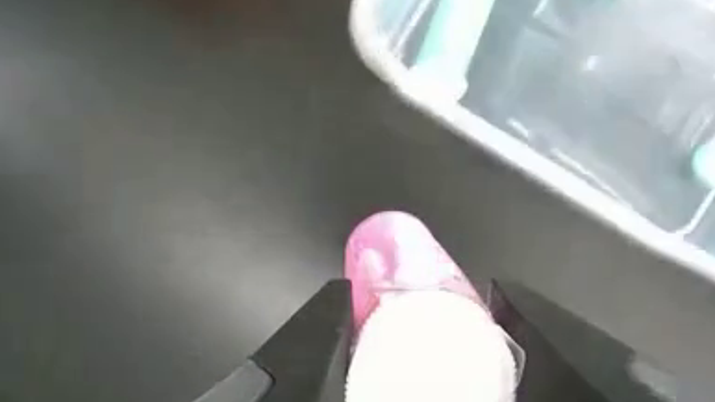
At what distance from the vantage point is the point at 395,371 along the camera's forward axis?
7.7 cm

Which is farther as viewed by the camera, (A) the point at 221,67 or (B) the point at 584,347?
(A) the point at 221,67

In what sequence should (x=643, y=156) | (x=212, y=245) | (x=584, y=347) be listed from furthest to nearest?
1. (x=212, y=245)
2. (x=643, y=156)
3. (x=584, y=347)

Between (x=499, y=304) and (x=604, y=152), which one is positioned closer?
(x=499, y=304)

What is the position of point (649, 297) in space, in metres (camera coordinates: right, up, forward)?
(0.142, -0.047, 0.287)

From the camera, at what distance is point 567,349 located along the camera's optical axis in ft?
0.245

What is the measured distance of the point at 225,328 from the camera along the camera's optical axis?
12.23 inches

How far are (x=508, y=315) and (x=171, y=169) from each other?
0.846 feet

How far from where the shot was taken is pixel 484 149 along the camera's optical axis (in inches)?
11.74

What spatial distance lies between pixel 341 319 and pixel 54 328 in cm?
28.6

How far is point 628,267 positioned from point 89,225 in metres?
0.275

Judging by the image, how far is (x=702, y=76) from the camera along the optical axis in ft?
0.924

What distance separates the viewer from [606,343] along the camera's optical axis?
0.077 meters

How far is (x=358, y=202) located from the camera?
0.305 m

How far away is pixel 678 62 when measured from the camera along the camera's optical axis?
28.3 cm

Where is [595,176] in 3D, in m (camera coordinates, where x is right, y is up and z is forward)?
(0.115, 0.012, 0.288)

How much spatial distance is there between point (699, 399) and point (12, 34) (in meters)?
0.363

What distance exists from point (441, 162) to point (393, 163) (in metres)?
0.024

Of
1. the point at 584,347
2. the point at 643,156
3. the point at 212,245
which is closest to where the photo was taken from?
the point at 584,347

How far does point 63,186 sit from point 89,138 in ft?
0.095

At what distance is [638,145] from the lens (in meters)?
0.283

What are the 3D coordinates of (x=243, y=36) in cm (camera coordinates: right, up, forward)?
(-5.9, 8.5, 31.5)
